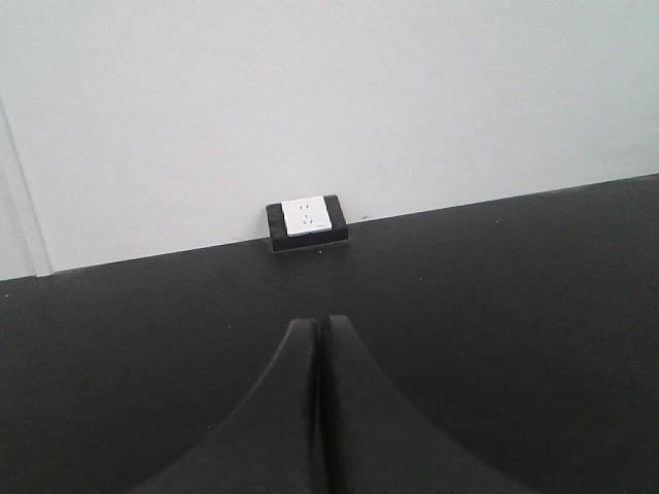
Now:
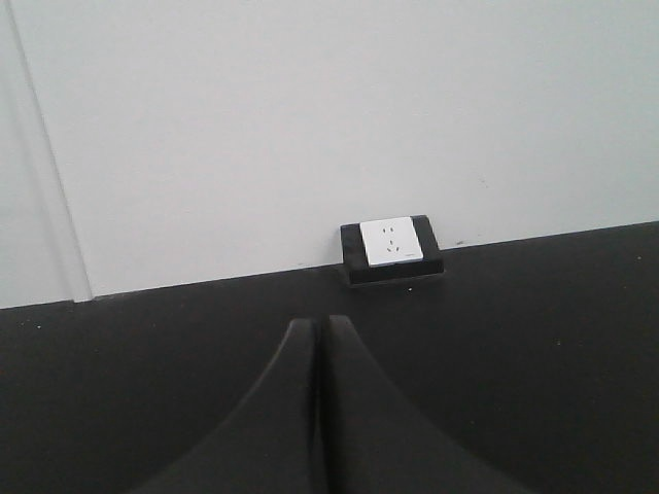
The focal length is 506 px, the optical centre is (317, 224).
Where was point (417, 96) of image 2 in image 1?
[323, 97]
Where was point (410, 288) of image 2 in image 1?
[320, 251]
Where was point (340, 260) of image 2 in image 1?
[267, 235]
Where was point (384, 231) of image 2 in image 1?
[301, 207]
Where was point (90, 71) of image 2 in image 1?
[47, 79]
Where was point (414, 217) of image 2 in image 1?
[326, 196]
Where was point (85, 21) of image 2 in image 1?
[43, 37]
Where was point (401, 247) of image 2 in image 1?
[314, 220]
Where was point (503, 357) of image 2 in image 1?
[379, 290]
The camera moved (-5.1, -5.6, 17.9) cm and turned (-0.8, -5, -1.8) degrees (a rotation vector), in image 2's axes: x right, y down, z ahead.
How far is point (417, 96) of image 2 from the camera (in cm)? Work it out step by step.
In image 1: (323, 97)
Lens distortion: small
Corrected for the turn = (323, 97) rotated by (0.8, 5, 1.8) degrees = (372, 90)
Shift in x = 372 − 417 = -45 px
Pixels from centre = 372 − 317 = 55 px
Depth = (focal length × move right − pixels from centre × move ahead) ÷ shift = (506 × (-5.1) − 55 × 17.9) ÷ (-45) = (-2580.6 − 984.5) ÷ (-45) = -3565.1 ÷ (-45) = 79.2 cm
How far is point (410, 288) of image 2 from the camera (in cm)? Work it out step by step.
In image 1: (320, 251)
Lens distortion: small
Corrected for the turn = (320, 251) rotated by (0.8, 5, 1.8) degrees = (364, 245)
Shift in x = 364 − 410 = -46 px
Pixels from centre = 364 − 317 = 47 px
Depth = (focal length × move right − pixels from centre × move ahead) ÷ shift = (506 × (-5.1) − 47 × 17.9) ÷ (-46) = (-2580.6 − 841.3) ÷ (-46) = -3421.9 ÷ (-46) = 74.4 cm
